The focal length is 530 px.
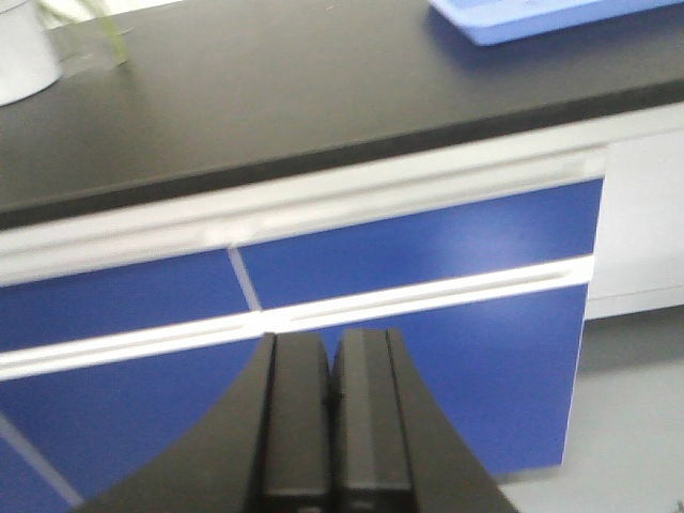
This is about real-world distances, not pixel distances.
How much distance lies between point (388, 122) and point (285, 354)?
0.391 meters

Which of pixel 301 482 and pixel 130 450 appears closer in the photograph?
pixel 301 482

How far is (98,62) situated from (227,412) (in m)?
0.828

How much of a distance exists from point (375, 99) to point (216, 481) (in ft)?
1.578

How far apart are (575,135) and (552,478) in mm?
746

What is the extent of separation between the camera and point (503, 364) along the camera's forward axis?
69.4 centimetres

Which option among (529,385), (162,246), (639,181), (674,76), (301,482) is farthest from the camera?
(639,181)

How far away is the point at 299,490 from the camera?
0.255 feet

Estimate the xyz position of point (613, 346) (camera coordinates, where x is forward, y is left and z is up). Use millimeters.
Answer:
(1134, -603, -239)

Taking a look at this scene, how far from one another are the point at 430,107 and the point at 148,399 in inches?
20.01

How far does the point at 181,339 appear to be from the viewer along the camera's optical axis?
0.623 meters

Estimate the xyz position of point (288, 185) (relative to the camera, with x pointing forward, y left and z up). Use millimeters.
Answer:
(484, 40, 45)

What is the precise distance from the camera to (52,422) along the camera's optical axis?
2.345ft

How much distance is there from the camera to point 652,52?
48.7 cm

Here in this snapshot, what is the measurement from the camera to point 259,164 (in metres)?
0.468

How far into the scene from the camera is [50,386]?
66.7 cm

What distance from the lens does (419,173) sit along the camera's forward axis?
1.602 feet

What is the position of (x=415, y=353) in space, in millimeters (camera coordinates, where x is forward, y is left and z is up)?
(664, -106, -149)

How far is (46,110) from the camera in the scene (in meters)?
0.673

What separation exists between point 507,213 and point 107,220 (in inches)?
15.61

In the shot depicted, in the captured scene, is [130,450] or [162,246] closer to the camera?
[162,246]

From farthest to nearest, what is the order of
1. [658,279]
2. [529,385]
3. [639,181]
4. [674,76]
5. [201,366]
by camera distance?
[658,279] → [639,181] → [529,385] → [201,366] → [674,76]

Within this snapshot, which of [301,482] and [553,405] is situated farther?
[553,405]
